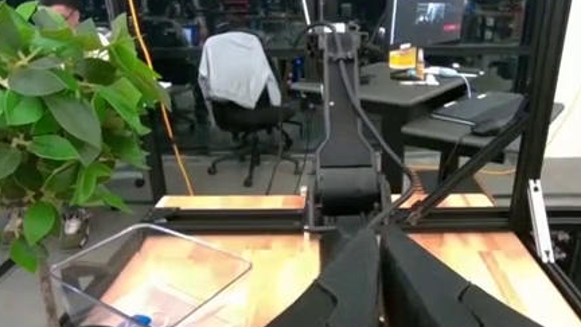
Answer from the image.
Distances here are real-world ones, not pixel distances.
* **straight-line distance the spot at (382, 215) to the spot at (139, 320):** 40.5 centimetres.
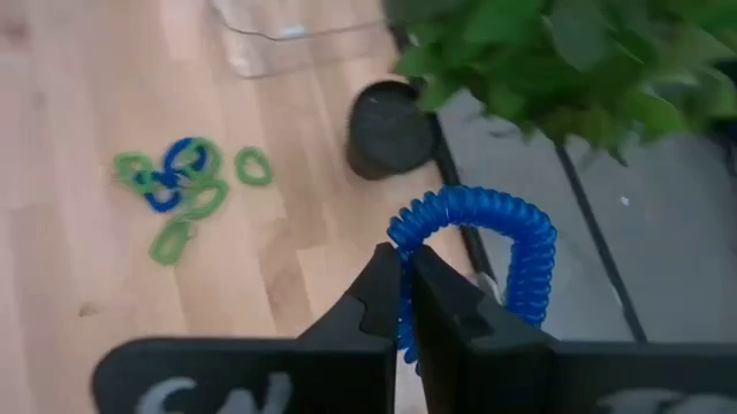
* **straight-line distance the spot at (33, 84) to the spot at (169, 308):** 31.3 centimetres.
